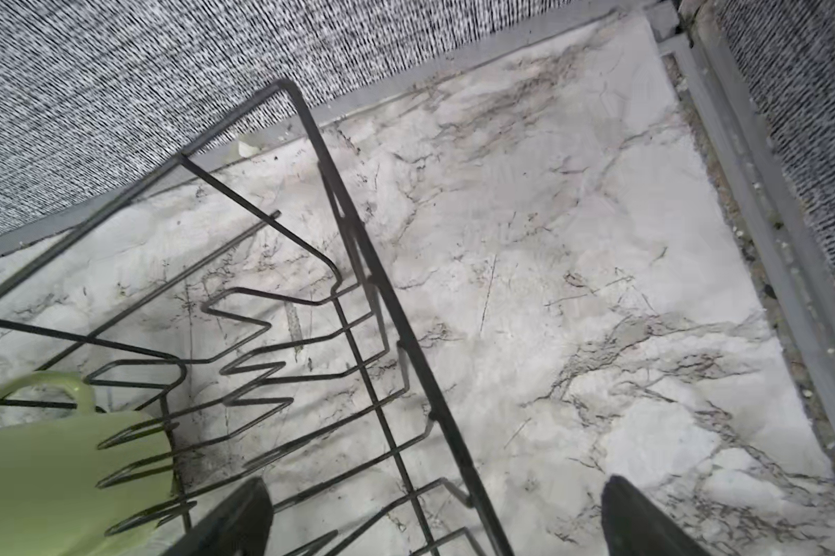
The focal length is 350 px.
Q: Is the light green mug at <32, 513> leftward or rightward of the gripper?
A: To bring the tool in line with the light green mug at <32, 513>, nudge it left.
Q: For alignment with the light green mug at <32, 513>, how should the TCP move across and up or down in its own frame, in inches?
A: The alignment correction needed for the light green mug at <32, 513> in the end effector's frame is 7.5 in left and 2.9 in down.
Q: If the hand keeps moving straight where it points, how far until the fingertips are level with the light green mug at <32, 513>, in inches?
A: Only counting the approach direction, the light green mug at <32, 513> is forward of the fingertip plane by 1.8 in.
